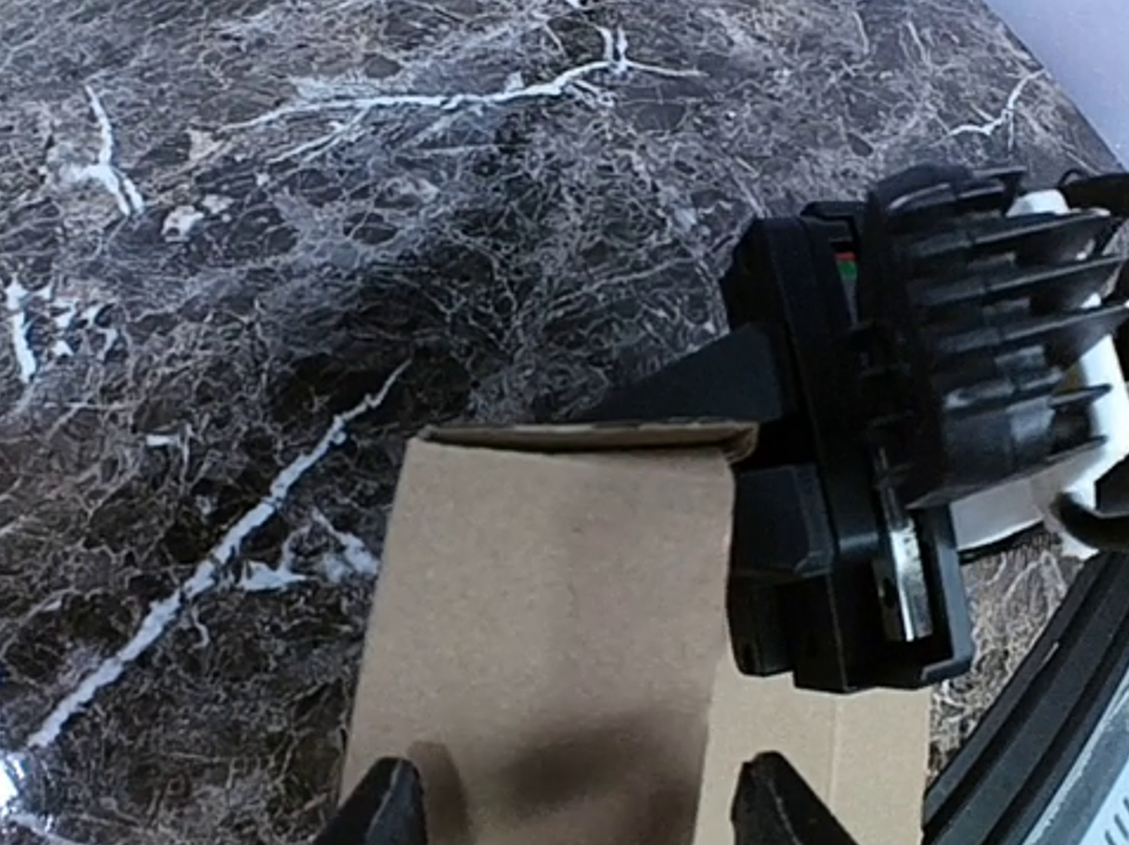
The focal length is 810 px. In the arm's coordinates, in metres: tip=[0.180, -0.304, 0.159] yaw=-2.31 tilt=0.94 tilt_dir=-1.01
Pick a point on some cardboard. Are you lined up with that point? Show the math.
Cardboard: at (547, 640)
Going straight down, the gripper lands at: (559, 791)
Offset right in the image ~ -0.002 m
Offset up in the image ~ 0.023 m
Image right, in the arm's axes = (cos(yaw), sin(yaw)) = (cos(-2.31), sin(-2.31)) = (-0.674, -0.739)
Image up, in the arm's axes = (-sin(yaw), cos(yaw)) = (0.739, -0.674)
Move = offset right * image right + offset up * image up = -0.002 * (-0.674, -0.739) + 0.023 * (0.739, -0.674) = (0.018, -0.014) m
Target = tip + move = (0.180, -0.304) + (0.018, -0.014) = (0.198, -0.318) m
Distance to move = sqrt(0.018**2 + (-0.014)**2) = 0.023 m
Lined up (within 0.02 m)? 0.023 >= 0.02, so no
